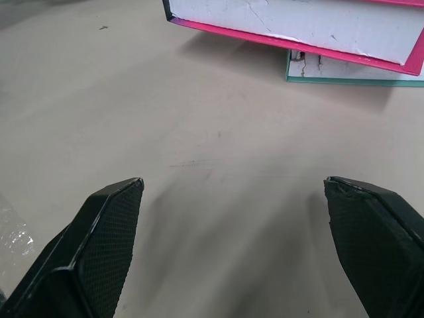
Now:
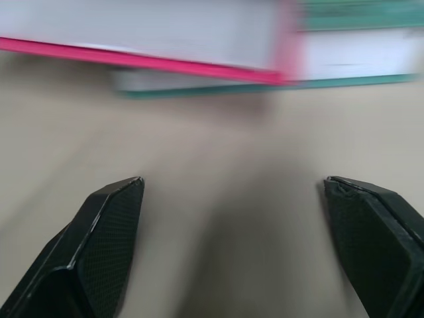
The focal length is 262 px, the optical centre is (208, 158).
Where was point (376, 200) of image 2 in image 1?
on the gripper
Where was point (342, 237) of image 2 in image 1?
on the gripper
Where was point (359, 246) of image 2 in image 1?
on the gripper
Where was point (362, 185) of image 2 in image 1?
on the gripper
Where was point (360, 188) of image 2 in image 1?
on the gripper
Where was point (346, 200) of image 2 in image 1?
on the gripper
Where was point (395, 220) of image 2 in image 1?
on the gripper
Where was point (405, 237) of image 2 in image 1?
on the gripper
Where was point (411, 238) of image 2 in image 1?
on the gripper
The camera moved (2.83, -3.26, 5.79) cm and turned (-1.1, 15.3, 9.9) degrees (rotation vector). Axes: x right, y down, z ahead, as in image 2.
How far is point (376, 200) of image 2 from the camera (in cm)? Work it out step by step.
Match in image 1: it moves with the camera, so can't triangulate
Estimated depth ≈ 7.1 cm
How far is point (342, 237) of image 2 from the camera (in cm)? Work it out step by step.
Match in image 1: it moves with the camera, so can't triangulate
Estimated depth ≈ 8.1 cm
